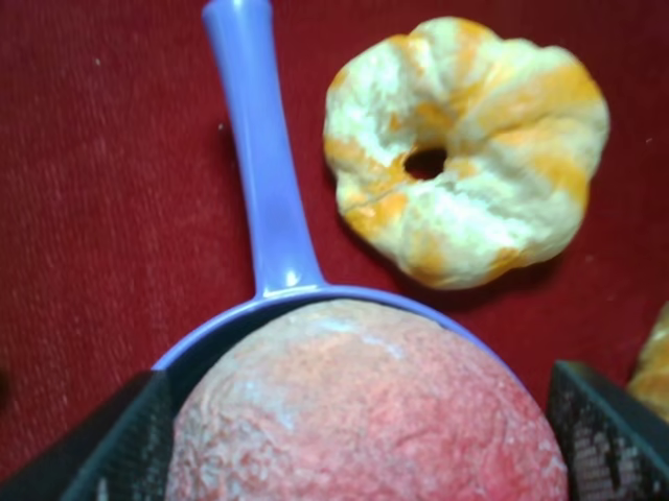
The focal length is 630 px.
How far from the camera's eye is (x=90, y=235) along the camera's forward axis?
0.238 m

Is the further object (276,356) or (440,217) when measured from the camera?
(440,217)

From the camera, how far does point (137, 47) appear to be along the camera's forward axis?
26.0 cm

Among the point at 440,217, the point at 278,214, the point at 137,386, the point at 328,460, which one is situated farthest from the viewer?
the point at 440,217

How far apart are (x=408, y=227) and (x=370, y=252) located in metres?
0.022

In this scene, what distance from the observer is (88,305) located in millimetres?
231

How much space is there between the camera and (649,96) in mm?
292

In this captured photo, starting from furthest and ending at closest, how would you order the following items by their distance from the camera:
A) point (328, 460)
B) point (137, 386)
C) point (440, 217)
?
point (440, 217) → point (137, 386) → point (328, 460)

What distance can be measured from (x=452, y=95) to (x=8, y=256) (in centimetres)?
17.1

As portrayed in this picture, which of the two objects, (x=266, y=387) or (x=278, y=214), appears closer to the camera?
(x=266, y=387)

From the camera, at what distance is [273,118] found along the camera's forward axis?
212 mm

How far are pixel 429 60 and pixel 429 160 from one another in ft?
0.141

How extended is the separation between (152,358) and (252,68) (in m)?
0.108

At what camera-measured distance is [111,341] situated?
229mm

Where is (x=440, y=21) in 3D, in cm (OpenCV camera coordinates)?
(4.0, -8.8, 24.4)

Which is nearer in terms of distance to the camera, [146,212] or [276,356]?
[276,356]

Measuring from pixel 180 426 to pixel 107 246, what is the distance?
0.500 feet

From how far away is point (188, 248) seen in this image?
24.2 cm

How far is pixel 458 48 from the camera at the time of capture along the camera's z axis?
23.5cm

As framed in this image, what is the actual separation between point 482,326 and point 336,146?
9.1 centimetres

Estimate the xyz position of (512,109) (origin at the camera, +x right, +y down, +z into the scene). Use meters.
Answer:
(0.063, -0.051, 0.230)

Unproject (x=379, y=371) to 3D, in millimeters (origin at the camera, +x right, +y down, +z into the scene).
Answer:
(6, 18, 94)

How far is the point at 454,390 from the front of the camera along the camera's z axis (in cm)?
9.4
